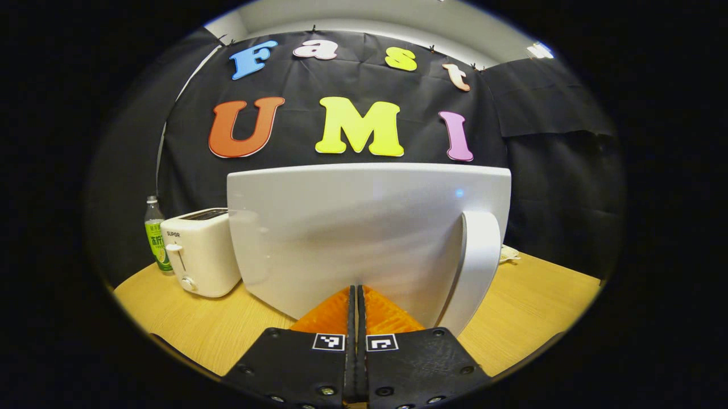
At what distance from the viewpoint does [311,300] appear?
0.585ft

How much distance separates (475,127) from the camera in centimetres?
77.0

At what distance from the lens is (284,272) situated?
18.9 centimetres

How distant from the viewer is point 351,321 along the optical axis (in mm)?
89

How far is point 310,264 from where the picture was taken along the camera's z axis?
0.170 m

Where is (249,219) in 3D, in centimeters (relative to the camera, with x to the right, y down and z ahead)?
(-14.4, 1.8, 20.2)

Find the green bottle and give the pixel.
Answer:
(154, 236)

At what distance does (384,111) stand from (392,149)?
0.209m

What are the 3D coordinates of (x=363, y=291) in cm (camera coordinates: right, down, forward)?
(0.1, 7.8, 13.5)

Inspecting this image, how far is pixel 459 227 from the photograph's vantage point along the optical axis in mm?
121

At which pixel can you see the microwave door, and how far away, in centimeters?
(364, 227), 14.4 centimeters

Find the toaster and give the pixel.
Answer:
(199, 253)

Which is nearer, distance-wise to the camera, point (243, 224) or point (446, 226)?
point (446, 226)

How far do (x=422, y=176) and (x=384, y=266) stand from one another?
0.087 m

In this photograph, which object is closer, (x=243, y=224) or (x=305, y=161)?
(x=243, y=224)

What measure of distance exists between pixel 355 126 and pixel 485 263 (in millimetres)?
707

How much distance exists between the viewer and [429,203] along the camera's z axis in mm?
126

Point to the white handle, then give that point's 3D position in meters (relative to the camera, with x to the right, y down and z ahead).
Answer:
(478, 256), at (0.077, 0.037, 0.098)

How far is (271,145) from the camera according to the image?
0.587 m

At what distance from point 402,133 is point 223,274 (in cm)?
80.2

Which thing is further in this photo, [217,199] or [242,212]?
[217,199]

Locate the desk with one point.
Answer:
[529, 295]
